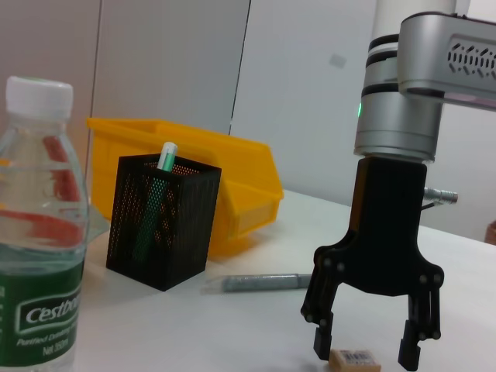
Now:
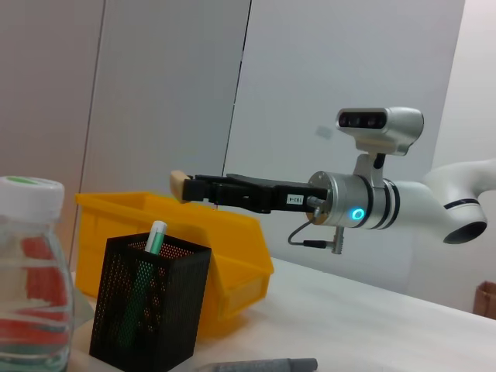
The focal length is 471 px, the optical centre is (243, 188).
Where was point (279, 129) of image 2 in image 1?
[291, 58]
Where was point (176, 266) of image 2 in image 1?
[187, 183]
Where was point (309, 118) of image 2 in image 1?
[323, 45]
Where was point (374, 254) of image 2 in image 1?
hidden
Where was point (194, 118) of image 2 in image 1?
[204, 45]
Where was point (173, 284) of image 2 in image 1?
[185, 200]
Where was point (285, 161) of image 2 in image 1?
[297, 91]
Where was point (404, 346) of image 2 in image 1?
hidden
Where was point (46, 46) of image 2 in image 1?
out of view
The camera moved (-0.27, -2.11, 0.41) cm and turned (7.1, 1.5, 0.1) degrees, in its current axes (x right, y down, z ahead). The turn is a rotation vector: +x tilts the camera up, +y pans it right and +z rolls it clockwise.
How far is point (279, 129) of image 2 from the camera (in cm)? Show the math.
Same point in image 1: (291, 58)
Lens distortion: small
Corrected for the turn = (291, 58) rotated by (-7.1, -1.5, -0.1) degrees = (277, 119)
Disparity in y = 119 - 129 = -10 px
Pixels from centre = 119 - 188 = -69 px
Depth = (focal length × move down - pixels from centre × move ahead) / disparity = (471 × (-2.11) - (-69) × 0.41) / (-10) = (-993.81 - (-28.29)) / (-10) = -965.52 / (-10) = 96.6 cm
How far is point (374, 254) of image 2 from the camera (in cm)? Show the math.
Same point in image 1: hidden, so can't triangulate
Depth by eye ≈ 91.7 cm
